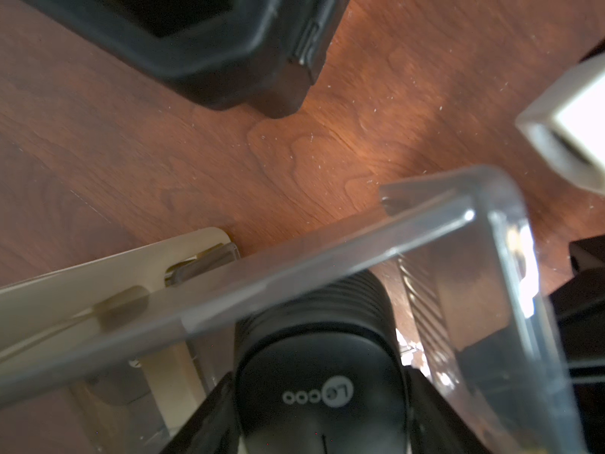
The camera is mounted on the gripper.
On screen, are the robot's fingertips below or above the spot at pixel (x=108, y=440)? Above.
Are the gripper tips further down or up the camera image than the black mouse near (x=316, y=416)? Up.
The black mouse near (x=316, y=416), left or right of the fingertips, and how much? 0.3 centimeters left.
